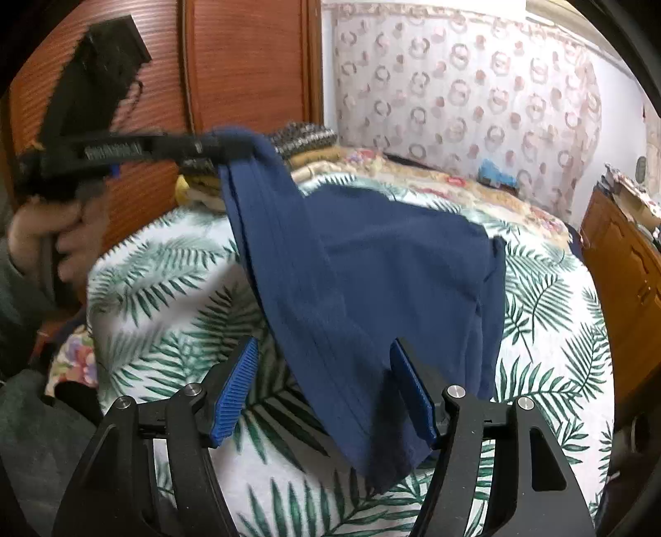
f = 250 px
the cloth @ column 372, row 269 distance from viewpoint: 210mm.
distance the spot at pixel column 469, row 344 to the cloth @ column 372, row 269: 100mm.
the wooden wardrobe @ column 248, row 62 range from camera: 771mm.
the spot at pixel column 459, row 146 z distance from camera: 1601mm.
the spot at pixel column 436, row 137 z distance from camera: 1669mm.
the spot at pixel column 469, row 344 depth (from camera): 151mm.
less depth (the spot at pixel column 330, row 82 vs the spot at pixel column 326, row 361): The spot at pixel column 326, row 361.
